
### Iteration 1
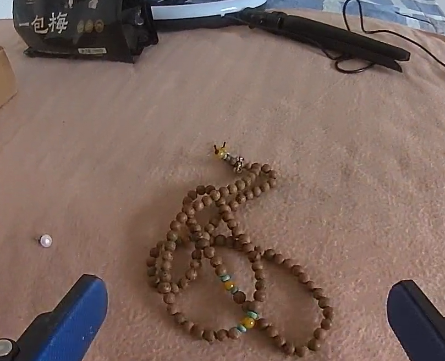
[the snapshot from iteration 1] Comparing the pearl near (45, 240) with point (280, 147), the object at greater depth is point (280, 147).

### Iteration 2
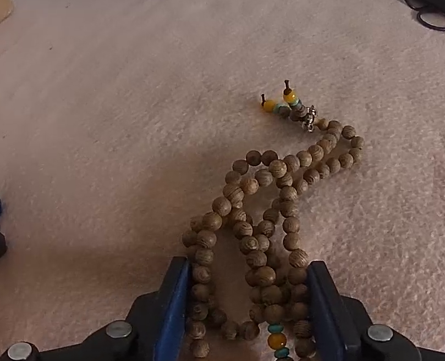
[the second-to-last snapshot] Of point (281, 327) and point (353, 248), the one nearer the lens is point (281, 327).
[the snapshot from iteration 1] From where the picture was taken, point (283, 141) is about 26.6 cm away.
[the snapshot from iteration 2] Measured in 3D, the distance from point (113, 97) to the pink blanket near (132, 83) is 1.4 cm.
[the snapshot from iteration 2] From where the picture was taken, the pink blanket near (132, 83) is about 18.4 cm away.
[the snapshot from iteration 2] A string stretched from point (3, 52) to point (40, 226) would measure 18.7 cm.
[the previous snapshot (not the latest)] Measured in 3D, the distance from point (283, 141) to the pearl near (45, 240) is 19.4 cm.
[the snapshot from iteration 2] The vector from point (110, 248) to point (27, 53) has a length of 18.7 cm.
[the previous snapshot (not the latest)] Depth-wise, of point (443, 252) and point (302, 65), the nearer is point (443, 252).
